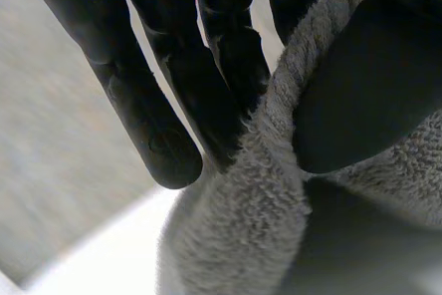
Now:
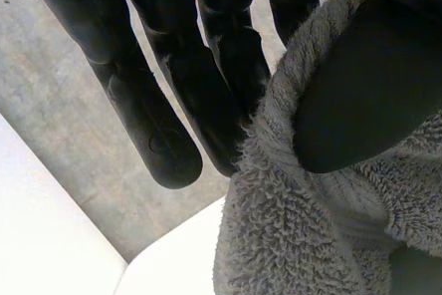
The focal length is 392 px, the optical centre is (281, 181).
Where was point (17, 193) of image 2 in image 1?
out of view
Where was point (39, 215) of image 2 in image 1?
out of view
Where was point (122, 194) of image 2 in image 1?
[14, 210]
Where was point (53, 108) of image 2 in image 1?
out of view
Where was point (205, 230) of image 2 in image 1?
[111, 249]
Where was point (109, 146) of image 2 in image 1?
out of view
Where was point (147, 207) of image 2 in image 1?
[47, 224]
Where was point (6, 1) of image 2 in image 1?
out of view
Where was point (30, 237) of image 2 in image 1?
out of view
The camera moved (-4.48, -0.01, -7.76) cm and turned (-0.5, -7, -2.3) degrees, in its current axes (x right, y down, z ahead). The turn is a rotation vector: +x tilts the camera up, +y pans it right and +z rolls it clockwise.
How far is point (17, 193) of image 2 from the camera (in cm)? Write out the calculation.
In image 1: out of view, so can't triangulate
Estimated depth ≈ 56.2 cm
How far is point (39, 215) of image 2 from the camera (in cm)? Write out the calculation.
In image 1: out of view, so can't triangulate
Estimated depth ≈ 57.8 cm
